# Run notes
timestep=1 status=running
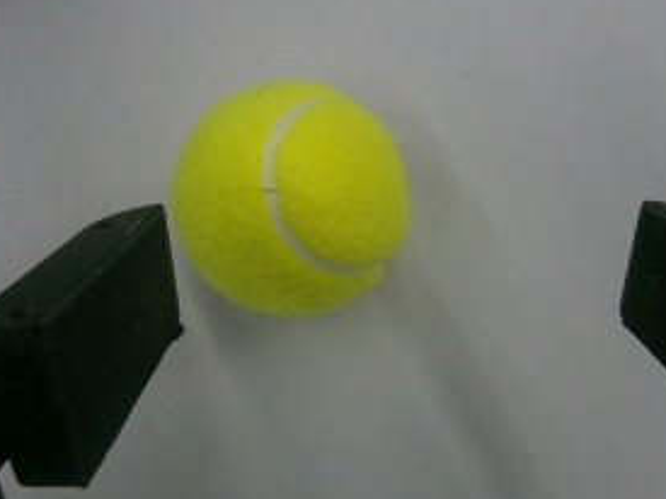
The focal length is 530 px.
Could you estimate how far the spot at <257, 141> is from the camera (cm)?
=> 12.8 cm
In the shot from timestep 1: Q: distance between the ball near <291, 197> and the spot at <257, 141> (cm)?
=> 1.6 cm
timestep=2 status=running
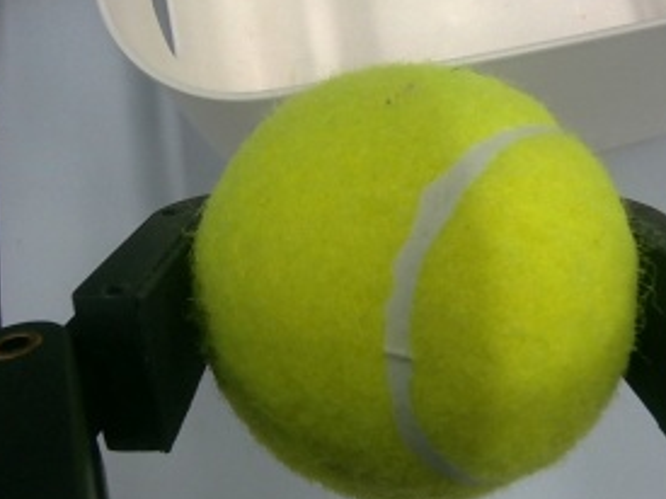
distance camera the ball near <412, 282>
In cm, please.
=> 5.9 cm
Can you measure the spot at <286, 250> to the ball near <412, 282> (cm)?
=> 1.5 cm
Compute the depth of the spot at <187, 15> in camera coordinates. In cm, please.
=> 22.9 cm
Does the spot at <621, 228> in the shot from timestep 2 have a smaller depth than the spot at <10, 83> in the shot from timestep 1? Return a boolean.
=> true
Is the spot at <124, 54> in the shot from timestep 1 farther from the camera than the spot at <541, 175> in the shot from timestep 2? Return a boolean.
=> true
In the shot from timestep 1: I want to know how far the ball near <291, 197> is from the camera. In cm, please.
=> 12.5 cm
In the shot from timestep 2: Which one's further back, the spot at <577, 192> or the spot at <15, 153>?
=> the spot at <15, 153>
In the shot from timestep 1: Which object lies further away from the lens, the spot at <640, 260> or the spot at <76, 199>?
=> the spot at <76, 199>
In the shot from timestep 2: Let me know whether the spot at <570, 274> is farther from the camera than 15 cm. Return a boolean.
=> false
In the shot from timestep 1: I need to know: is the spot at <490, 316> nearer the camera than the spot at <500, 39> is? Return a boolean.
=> true
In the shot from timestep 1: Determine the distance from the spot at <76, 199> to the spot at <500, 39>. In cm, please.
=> 17.4 cm
